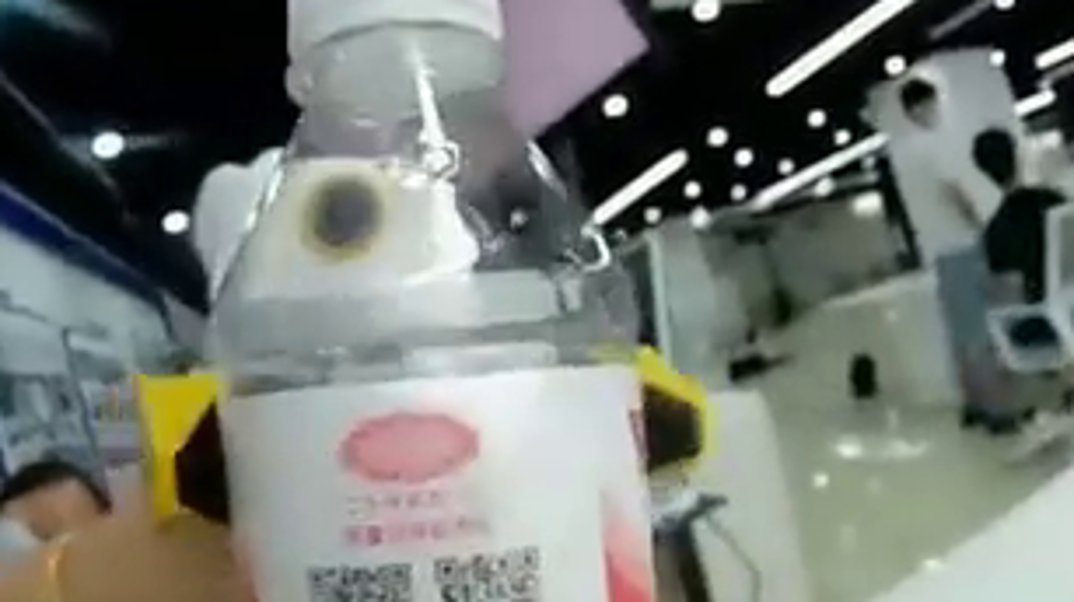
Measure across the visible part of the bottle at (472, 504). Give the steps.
Physical span: about 5.0 cm
Edge pixels: (238, 535), (644, 482)
Span in the image = sqrt((644 - 238)^2 + (535 - 482)^2) = 409 px
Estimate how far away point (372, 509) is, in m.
0.078
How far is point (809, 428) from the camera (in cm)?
494.5
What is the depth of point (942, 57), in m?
4.149
